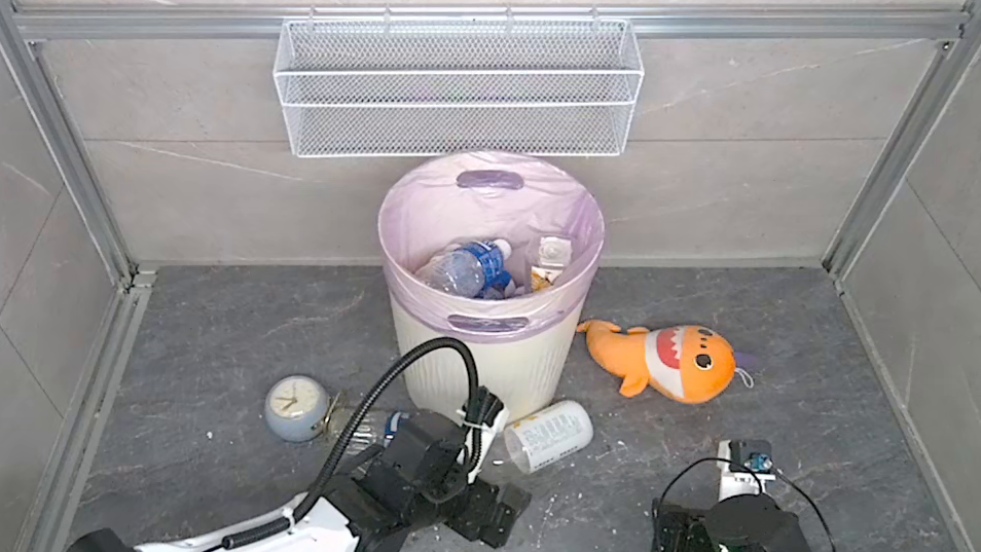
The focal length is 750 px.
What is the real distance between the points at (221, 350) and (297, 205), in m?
0.248
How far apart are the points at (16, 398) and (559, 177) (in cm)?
75.8
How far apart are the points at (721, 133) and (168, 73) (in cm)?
77.2
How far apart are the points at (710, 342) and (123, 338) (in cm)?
87.7
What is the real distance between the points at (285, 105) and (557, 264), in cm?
37.6
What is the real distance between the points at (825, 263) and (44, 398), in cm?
123.7
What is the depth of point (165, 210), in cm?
117.2
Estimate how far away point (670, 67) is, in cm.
99.0
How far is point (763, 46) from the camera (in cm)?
97.2
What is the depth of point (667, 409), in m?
1.050
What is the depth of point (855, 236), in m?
1.197
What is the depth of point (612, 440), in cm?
102.6
